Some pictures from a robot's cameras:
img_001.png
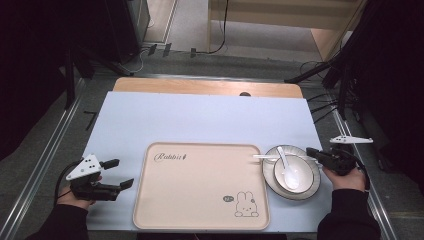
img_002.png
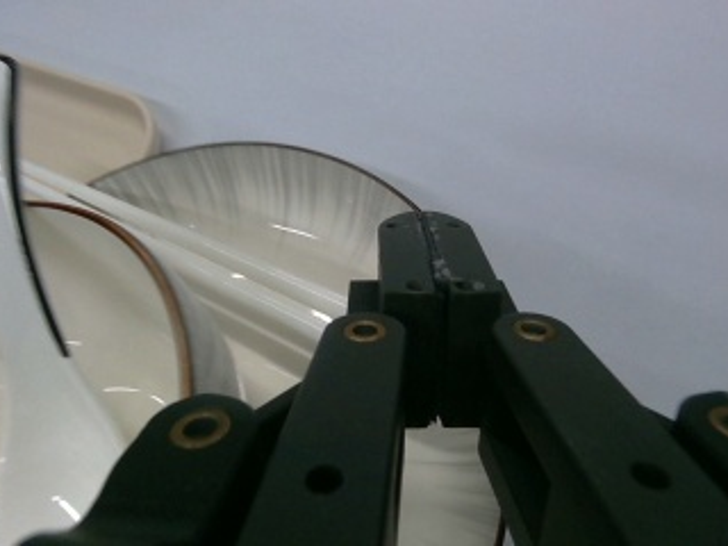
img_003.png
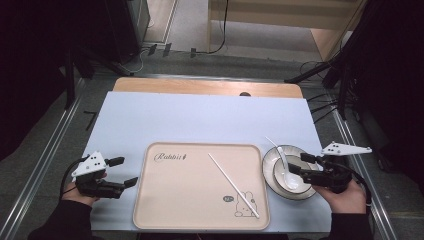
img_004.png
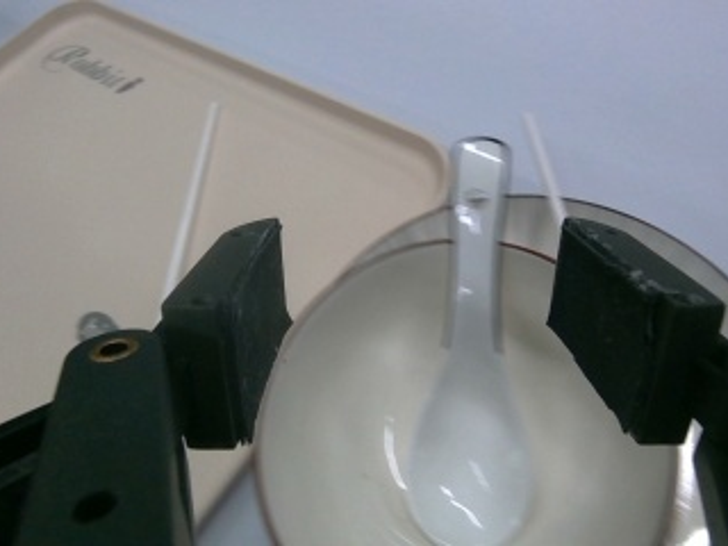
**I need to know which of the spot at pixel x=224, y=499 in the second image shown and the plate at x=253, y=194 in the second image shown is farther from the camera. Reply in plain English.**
Checking the spot at pixel x=224, y=499 in the second image shown against the plate at x=253, y=194 in the second image shown, the farther from the camera turns out to be the plate at x=253, y=194 in the second image shown.

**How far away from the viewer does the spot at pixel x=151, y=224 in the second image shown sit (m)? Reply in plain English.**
The range from the camera to the spot at pixel x=151, y=224 in the second image shown is 0.178m.

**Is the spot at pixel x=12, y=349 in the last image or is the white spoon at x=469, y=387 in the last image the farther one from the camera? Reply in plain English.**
Of the spot at pixel x=12, y=349 in the last image and the white spoon at x=469, y=387 in the last image, the more distant from the viewpoint is the spot at pixel x=12, y=349 in the last image.

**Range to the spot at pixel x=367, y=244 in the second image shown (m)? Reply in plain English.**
In camera coordinates, the spot at pixel x=367, y=244 in the second image shown has a depth of 0.162m.

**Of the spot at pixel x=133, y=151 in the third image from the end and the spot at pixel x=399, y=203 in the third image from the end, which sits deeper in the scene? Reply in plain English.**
Comparing the spot at pixel x=399, y=203 in the third image from the end and the spot at pixel x=133, y=151 in the third image from the end, the more distant object is the spot at pixel x=133, y=151 in the third image from the end.

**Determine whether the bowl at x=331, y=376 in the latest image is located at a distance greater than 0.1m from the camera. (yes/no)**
Yes

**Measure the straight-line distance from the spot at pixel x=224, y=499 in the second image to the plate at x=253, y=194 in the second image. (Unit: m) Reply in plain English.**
The Euclidean distance from the spot at pixel x=224, y=499 in the second image to the plate at x=253, y=194 in the second image measures 0.136m.

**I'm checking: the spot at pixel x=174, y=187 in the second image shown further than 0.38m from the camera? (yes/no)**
No

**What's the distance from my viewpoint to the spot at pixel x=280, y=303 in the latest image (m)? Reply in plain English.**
By my estimate, the spot at pixel x=280, y=303 in the latest image is 0.104m from the camera.

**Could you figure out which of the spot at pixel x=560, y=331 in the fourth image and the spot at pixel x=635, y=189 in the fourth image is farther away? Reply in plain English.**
When the spot at pixel x=560, y=331 in the fourth image and the spot at pixel x=635, y=189 in the fourth image are compared by camera distance, the farther is the spot at pixel x=635, y=189 in the fourth image.

